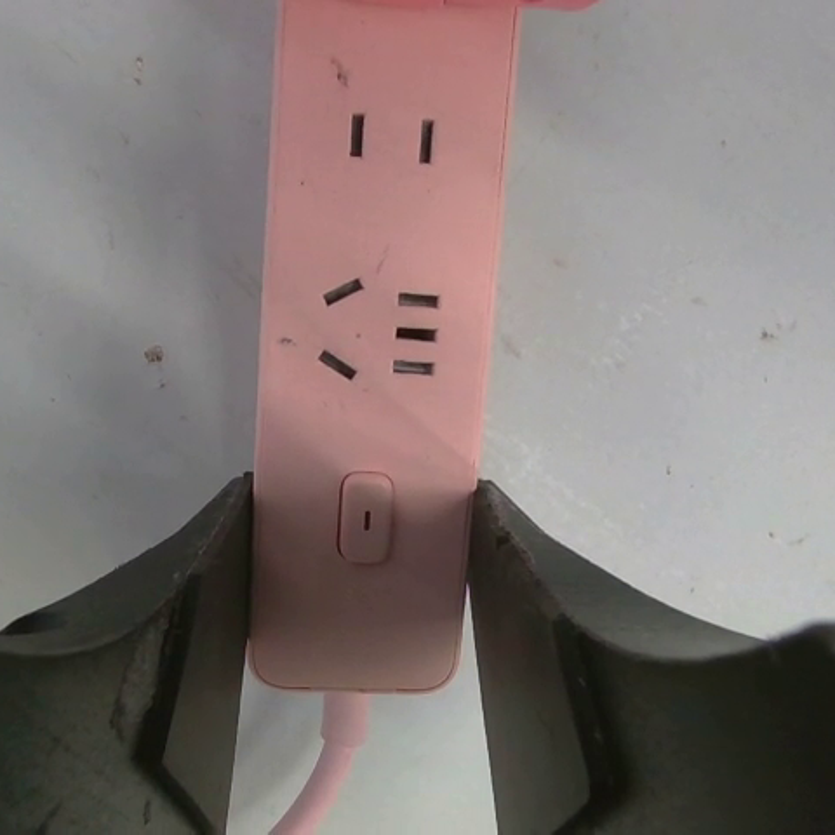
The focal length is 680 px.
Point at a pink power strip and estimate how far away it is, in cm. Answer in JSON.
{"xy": [394, 94], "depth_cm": 12.2}
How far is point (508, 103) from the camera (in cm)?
12.4
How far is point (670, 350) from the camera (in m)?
0.161
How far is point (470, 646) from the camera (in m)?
0.165
